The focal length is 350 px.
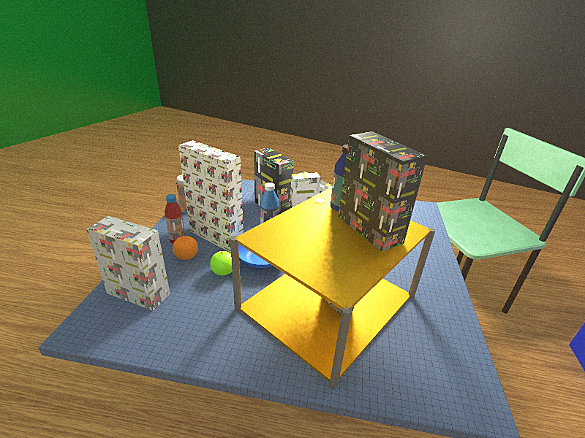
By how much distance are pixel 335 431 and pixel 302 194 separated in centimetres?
87.4

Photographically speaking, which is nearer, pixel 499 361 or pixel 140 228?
pixel 140 228

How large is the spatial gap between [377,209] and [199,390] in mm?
1104

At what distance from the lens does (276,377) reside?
0.729 meters

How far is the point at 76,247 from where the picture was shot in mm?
2108

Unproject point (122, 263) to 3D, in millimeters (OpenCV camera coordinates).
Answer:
(-397, 105, 814)

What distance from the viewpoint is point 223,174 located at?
0.939 metres

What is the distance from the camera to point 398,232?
2.431 feet

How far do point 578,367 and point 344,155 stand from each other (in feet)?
5.193

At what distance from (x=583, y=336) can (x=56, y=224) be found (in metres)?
3.003

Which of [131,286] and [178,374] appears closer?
[178,374]

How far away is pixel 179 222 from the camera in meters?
1.067

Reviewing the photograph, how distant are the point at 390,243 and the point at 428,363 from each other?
0.936 ft

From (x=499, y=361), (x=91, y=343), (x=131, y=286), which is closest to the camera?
(x=91, y=343)

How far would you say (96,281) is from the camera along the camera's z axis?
187.3 centimetres

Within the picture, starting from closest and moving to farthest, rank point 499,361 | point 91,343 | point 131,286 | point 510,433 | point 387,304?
point 510,433 < point 91,343 < point 131,286 < point 387,304 < point 499,361

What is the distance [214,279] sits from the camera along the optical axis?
972mm

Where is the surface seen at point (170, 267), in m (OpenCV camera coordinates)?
(-0.353, 0.140, 1.005)

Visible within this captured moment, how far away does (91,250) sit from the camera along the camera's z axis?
2097mm

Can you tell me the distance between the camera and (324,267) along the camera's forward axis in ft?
2.278

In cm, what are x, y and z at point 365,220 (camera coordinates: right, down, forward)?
(16.2, 0.4, 76.7)

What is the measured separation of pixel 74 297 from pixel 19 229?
2.853 feet
